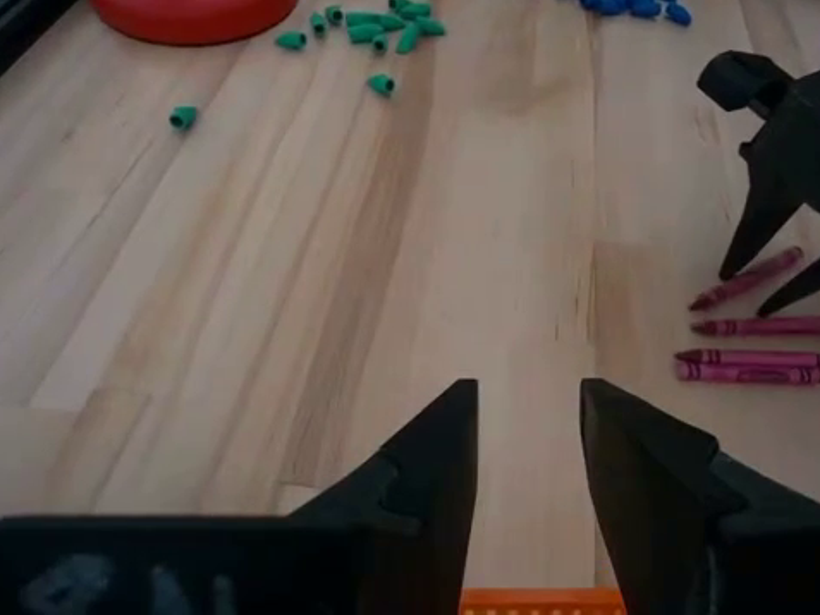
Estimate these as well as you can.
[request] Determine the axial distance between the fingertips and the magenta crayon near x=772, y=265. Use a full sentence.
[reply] Along where the gripper points, the separation between its tips and the magenta crayon near x=772, y=265 is 23.0 cm.
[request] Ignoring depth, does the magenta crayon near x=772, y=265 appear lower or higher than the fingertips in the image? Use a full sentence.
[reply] The magenta crayon near x=772, y=265 is higher in the image.
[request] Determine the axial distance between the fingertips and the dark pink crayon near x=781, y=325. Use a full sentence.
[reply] Along where the gripper points, the separation between its tips and the dark pink crayon near x=781, y=325 is 19.1 cm.
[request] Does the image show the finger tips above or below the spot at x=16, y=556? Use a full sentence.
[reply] The finger tips appear above the spot at x=16, y=556 in the image.
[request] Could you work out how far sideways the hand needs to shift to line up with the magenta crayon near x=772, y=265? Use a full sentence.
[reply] With respect to the gripper tips, the lateral displacement of the magenta crayon near x=772, y=265 is 16.2 cm to the right.
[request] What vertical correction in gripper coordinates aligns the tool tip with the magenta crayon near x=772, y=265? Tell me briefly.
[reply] It's 3.4 cm down in the gripper's frame.
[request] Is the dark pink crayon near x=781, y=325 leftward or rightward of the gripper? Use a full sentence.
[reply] To line up with the dark pink crayon near x=781, y=325, the gripper must shift right.
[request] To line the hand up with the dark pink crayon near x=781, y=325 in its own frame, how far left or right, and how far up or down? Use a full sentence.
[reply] It's 15.2 cm to the right and 5.8 cm down in the gripper's frame.
